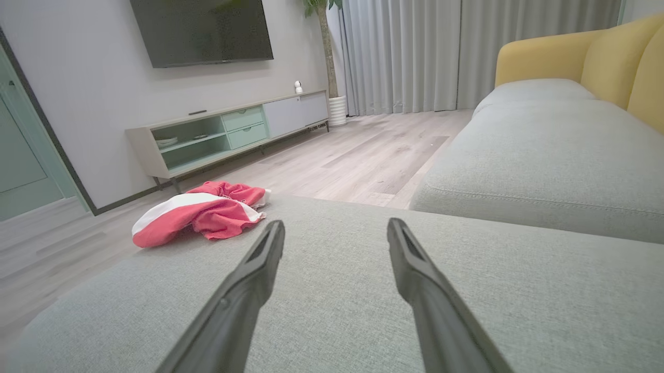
If you measured from the camera, would pixel (290, 62) or pixel (563, 350) be closer? pixel (563, 350)
depth from camera for pixel (365, 143)
Use m. Digits only. 2.39
Looking at this photo, what's the depth of pixel (473, 65)? Use m. Digits only. 3.01
How much distance separates the camera from pixel (318, 116)? Use m. Digits only. 2.99
Q: distance between pixel (563, 350) and pixel (290, 62)? Use m. Digits only. 3.42
How far is pixel (318, 116) to pixel (365, 143)? Use m. Digits only. 0.90
What distance is pixel (556, 57) from the camera at? Use m. Digits only. 1.95
